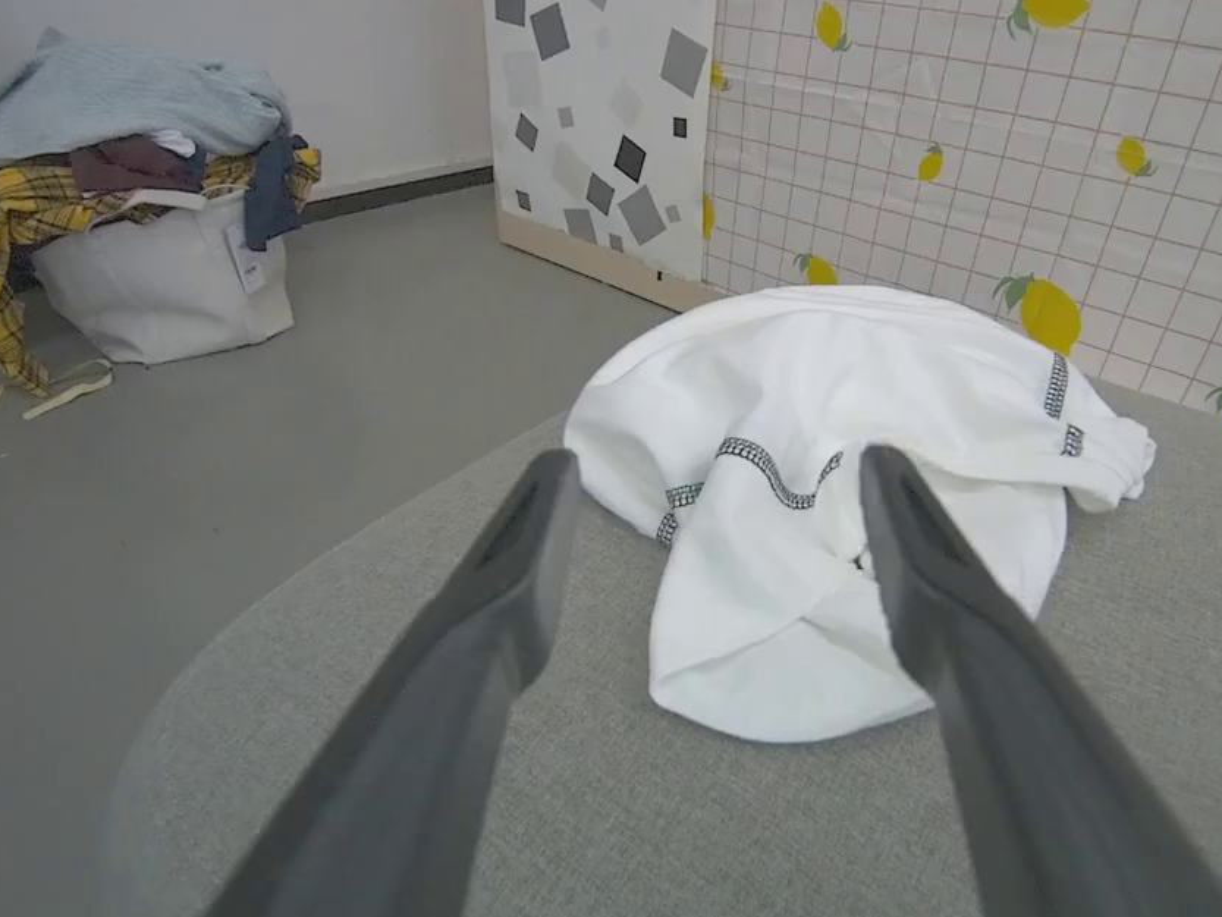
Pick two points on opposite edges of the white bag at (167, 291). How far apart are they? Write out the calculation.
Physical size ≈ 21.7 cm
Edges: (151, 224), (183, 356)
Size in pixels = √((183 − 151)² + (356 − 224)²) = 136 px
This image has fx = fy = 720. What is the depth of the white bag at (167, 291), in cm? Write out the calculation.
Distance from the camera = focal length × physical size / size in pixels = 720 × 21.7 / 136 = 114.9 cm
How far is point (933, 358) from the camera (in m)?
0.329
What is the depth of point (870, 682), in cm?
23.9
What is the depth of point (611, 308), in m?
1.400
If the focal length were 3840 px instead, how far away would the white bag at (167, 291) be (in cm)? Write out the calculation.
Distance from the camera = focal length × physical size / size in pixels = 3840 × 21.7 / 136 = 612.7 cm
